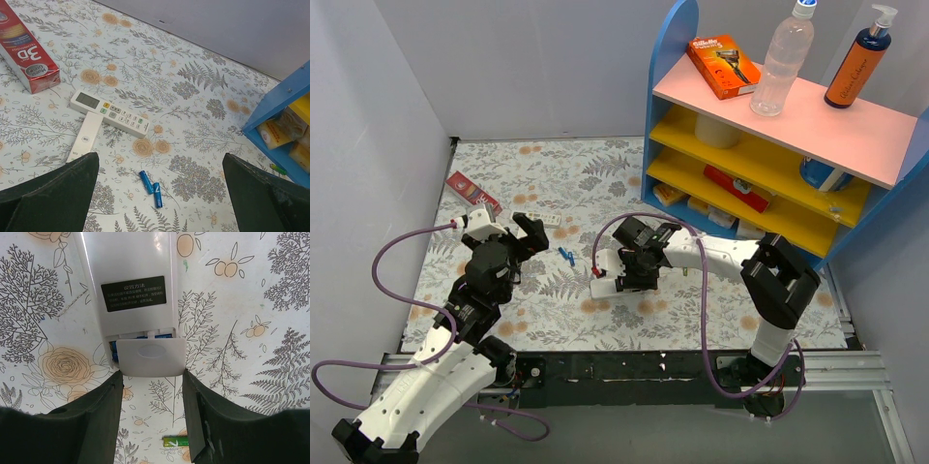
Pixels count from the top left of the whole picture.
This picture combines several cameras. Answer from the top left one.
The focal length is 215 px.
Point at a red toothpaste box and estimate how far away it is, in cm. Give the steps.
Location: (22, 46)
Endpoints: (4, 58), (33, 36)
Size in the image = √((33 - 4)² + (58 - 36)²) = 36 px
True size ≈ 6.2 cm
Depth = focal length · true size / size in the image = 215 · 6.2 / 36 = 37.0 cm
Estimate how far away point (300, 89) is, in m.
0.397
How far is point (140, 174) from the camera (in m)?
0.377
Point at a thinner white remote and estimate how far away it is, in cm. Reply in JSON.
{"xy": [110, 113], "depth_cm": 39.1}
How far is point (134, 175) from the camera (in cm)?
37.7
